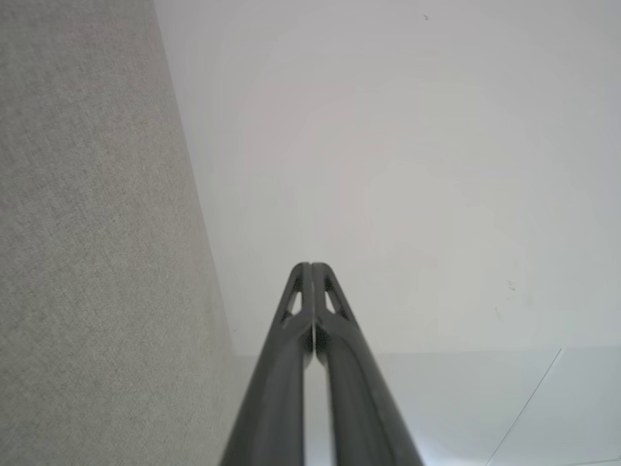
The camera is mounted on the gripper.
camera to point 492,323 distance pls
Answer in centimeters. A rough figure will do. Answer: 77 centimetres
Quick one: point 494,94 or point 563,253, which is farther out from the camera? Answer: point 563,253
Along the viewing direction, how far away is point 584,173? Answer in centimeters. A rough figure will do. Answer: 57 centimetres
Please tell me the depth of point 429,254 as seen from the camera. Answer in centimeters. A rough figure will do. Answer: 70 centimetres
